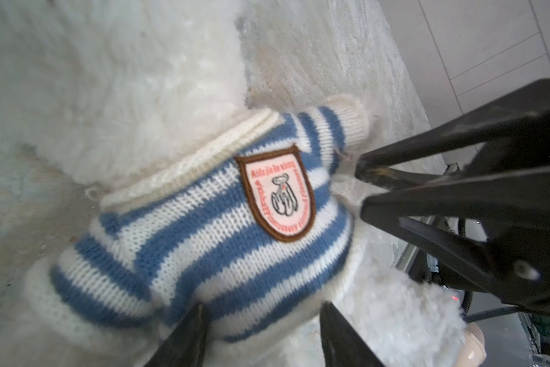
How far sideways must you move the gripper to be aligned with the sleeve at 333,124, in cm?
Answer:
4.0 cm to the right.
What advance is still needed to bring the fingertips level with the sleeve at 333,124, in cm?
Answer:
About 5.5 cm.
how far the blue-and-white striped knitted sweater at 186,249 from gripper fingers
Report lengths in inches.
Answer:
About 1.8 in.
